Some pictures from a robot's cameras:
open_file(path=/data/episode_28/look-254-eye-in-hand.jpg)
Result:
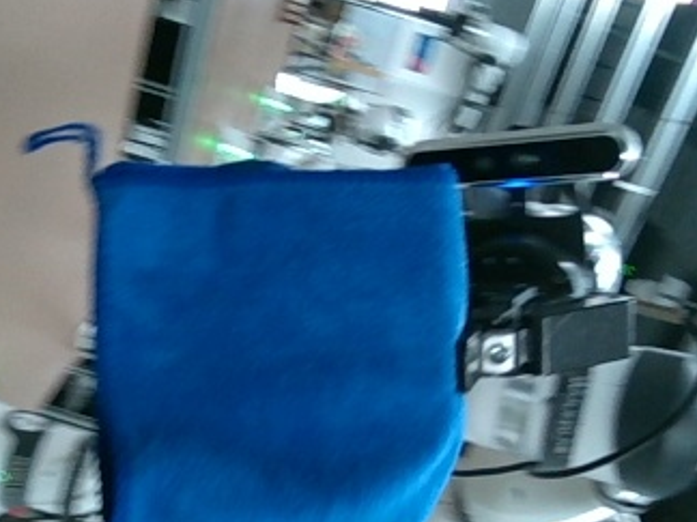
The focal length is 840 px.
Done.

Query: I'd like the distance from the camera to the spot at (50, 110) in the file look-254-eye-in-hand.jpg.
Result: Roughly 1141 millimeters.
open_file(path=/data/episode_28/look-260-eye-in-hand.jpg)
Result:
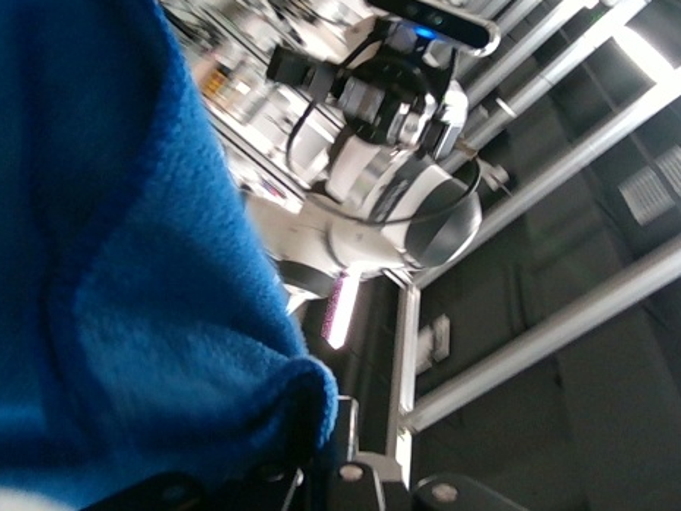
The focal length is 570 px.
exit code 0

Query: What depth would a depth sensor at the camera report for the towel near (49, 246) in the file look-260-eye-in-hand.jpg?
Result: About 119 millimeters.
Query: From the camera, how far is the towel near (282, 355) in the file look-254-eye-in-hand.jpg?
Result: 203 millimeters.
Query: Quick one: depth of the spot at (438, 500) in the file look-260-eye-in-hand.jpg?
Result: About 108 millimeters from the camera.
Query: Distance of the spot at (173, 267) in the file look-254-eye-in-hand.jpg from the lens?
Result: Approximately 204 millimeters.
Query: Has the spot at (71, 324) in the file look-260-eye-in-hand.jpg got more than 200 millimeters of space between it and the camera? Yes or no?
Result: No.
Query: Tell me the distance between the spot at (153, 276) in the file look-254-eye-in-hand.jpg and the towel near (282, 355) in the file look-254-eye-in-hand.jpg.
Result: Somewhere around 37 millimeters.
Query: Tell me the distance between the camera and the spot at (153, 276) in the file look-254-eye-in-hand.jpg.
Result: I'd say 202 millimeters.
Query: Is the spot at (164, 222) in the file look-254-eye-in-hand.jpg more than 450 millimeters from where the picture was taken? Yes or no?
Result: No.
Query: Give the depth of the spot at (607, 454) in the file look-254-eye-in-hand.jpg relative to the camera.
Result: Maybe 433 millimeters.
